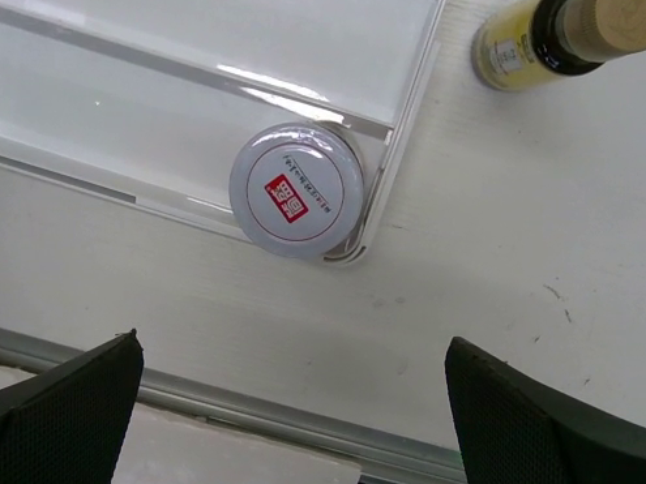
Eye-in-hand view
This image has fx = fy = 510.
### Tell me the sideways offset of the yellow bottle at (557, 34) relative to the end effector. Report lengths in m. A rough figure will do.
0.10 metres to the right

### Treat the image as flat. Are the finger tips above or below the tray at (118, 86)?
below

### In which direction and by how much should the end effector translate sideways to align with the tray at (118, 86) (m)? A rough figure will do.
0.12 metres to the left

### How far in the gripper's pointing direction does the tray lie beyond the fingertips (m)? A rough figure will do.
0.22 metres

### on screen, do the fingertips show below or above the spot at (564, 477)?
above

